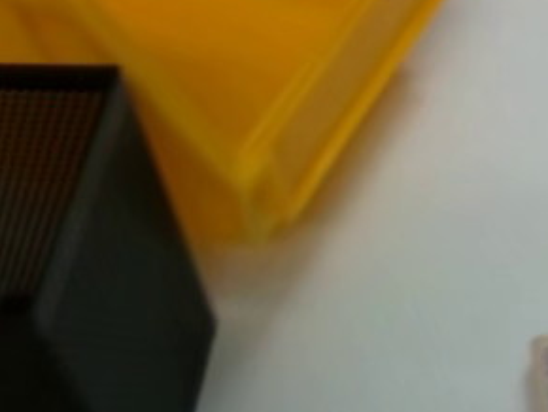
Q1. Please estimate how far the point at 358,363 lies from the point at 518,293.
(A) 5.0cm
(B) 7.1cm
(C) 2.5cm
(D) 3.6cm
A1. A

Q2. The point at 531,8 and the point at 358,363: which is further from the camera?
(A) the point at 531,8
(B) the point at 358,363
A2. A

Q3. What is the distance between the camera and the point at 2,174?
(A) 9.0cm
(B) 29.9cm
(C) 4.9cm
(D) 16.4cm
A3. B

